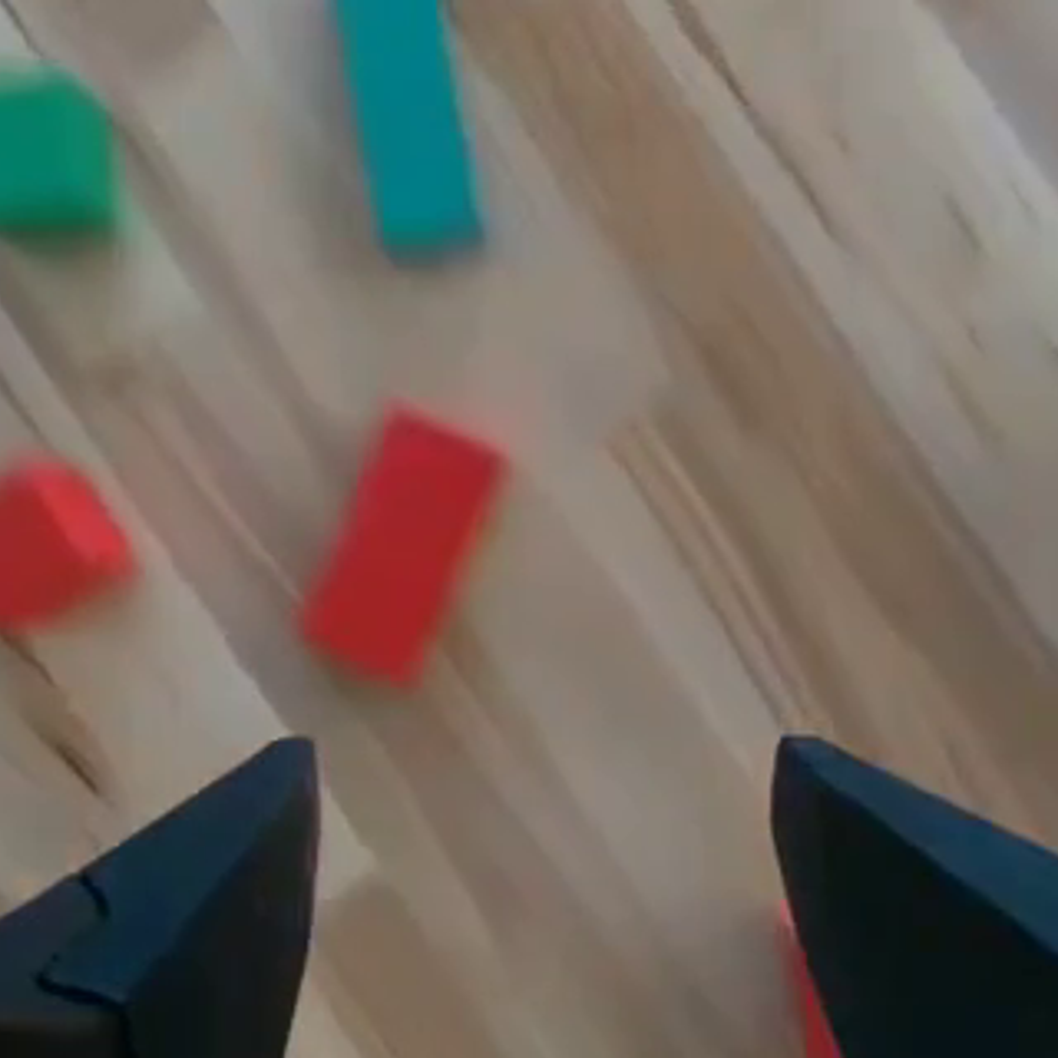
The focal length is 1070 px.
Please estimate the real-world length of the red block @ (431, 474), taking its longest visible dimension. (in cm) 6.2 cm or so.
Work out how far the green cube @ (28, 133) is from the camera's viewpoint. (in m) Maybe 0.242 m.
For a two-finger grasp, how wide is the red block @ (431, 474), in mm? My estimate is 30 mm.
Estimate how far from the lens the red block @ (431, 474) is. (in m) The red block @ (431, 474) sits about 0.254 m away.
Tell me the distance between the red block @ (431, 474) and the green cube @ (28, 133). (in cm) About 12.0 cm, straight-line.
